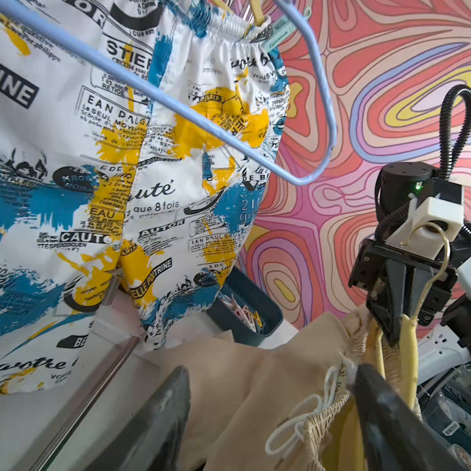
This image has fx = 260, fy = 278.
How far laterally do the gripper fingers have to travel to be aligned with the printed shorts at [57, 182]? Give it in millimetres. Left 200 millimetres
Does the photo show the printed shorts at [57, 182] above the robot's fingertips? Yes
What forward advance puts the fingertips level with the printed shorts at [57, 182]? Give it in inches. 6.9 inches
